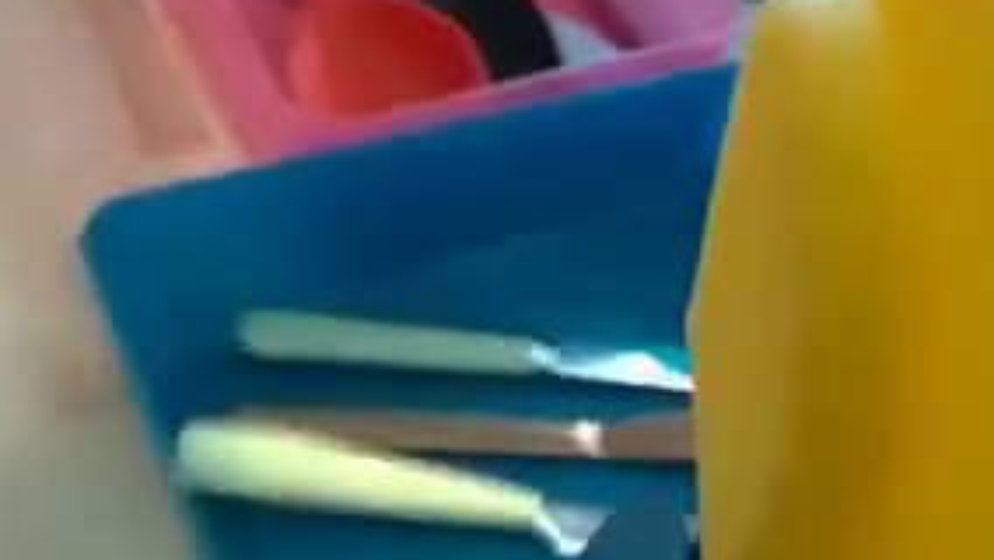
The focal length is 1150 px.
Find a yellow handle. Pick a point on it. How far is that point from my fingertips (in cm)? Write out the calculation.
Where the fingertips would meet: at (722, 546), depth: about 10.9 cm
Yellow handle: at (285, 467), depth: about 33.6 cm
Ahead = object depth - fingertip depth = 33.6 - 10.9 = 22.7 cm
Right of the fingertips: about -10.7 cm
Down from the fingertips: about 1.5 cm
Distance = sqrt(ahead^2 + right^2 + down^2) = sqrt(22.7^2 + (-10.7)^2 + 1.5^2) = 25.1 cm
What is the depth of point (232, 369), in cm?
36.4
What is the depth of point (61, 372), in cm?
34.9
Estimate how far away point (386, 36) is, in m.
0.44
